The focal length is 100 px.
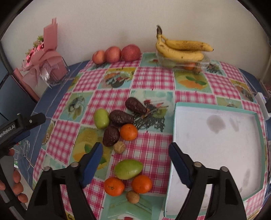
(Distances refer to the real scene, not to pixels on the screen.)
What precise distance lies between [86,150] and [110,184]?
0.109 metres

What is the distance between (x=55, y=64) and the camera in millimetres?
276

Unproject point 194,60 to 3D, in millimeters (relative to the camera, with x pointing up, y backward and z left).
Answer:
(173, -248, -184)

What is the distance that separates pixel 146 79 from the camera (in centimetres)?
29.6

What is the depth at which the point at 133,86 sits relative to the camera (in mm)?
291

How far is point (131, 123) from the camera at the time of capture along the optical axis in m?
0.223

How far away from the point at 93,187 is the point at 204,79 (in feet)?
1.380

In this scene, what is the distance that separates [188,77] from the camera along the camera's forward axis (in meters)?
0.276

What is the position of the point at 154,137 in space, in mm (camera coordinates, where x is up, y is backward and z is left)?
(-44, -210, -41)

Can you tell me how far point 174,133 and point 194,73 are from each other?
0.812 ft

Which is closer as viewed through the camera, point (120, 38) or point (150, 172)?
point (150, 172)

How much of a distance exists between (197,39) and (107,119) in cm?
46.2

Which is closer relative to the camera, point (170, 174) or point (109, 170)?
point (170, 174)

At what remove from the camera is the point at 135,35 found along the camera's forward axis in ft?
1.127

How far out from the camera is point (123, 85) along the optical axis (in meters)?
0.303

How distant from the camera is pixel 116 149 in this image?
191 mm

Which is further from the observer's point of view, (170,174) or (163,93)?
(163,93)
